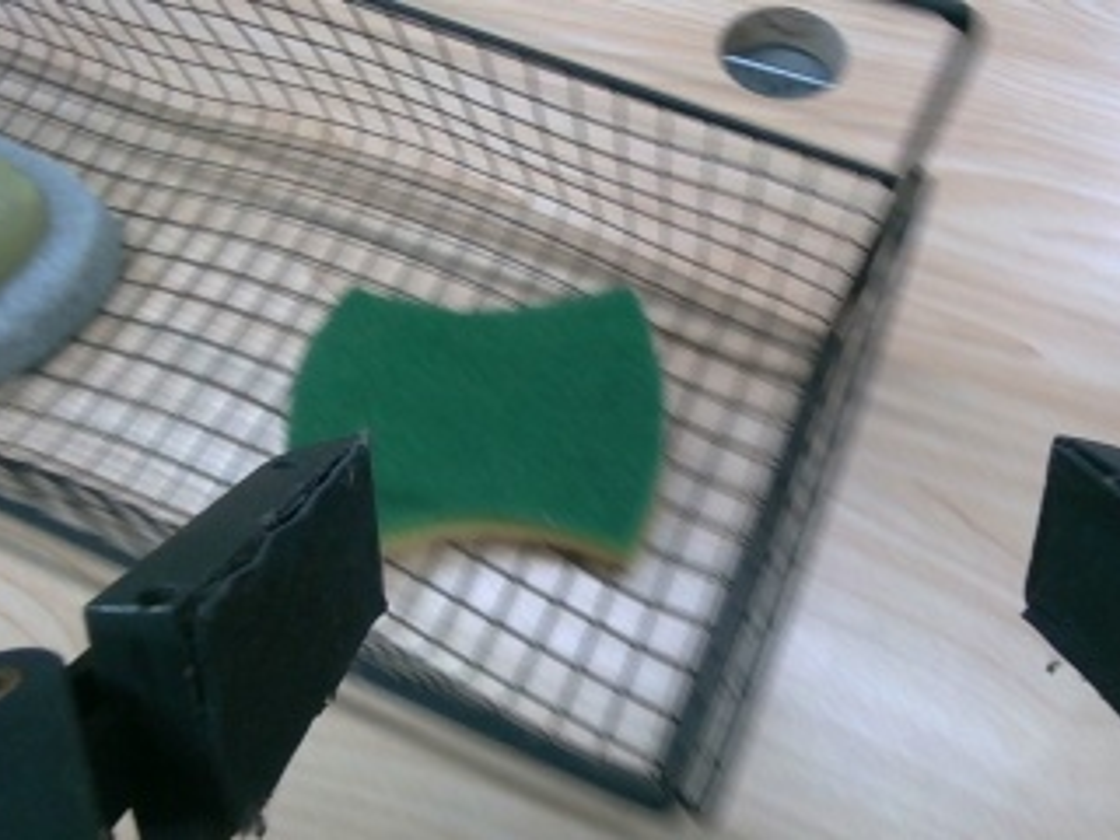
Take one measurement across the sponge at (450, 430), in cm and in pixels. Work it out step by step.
Physical span ≈ 10.2 cm
Edges: (288, 430), (663, 430)
Span in the image = 663 - 288 = 375 px
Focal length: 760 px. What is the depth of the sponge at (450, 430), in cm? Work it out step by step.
Depth = focal length × physical span / span in the image = 760 × 10.2 / 375 = 20.7 cm
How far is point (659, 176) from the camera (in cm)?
26.7
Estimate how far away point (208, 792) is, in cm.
6.3
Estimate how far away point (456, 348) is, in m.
0.21
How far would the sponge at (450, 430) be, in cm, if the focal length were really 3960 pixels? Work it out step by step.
Depth = focal length × physical span / span in the image = 3960 × 10.2 / 375 = 107.7 cm
